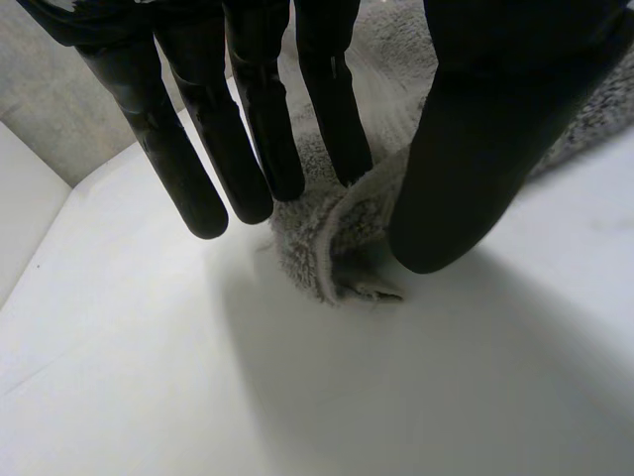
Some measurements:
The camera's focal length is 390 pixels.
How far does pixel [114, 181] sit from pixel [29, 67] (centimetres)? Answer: 26.1 cm
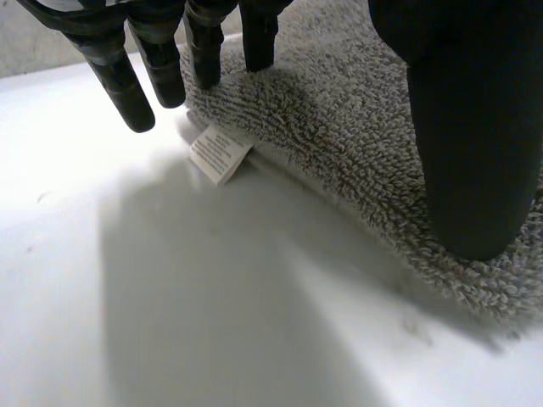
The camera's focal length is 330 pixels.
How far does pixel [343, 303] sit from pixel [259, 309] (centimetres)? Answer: 6.5 cm
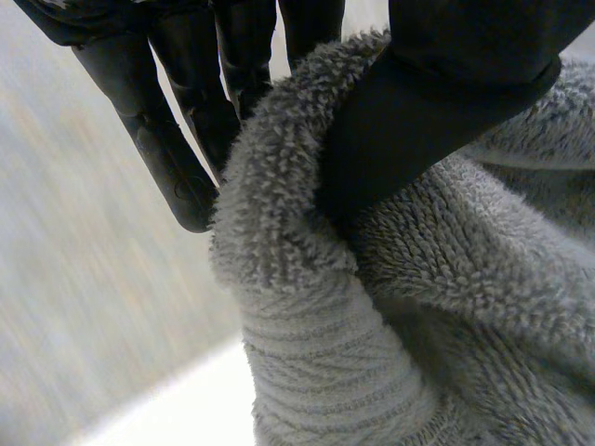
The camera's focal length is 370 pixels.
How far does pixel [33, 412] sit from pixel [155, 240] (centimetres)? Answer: 30.0 cm
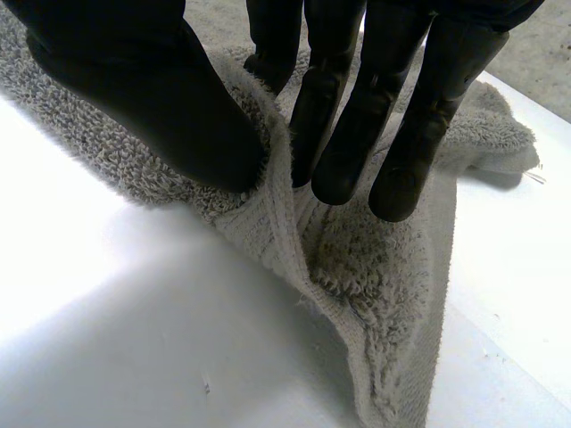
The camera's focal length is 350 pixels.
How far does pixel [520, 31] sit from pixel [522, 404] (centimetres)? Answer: 58.5 cm
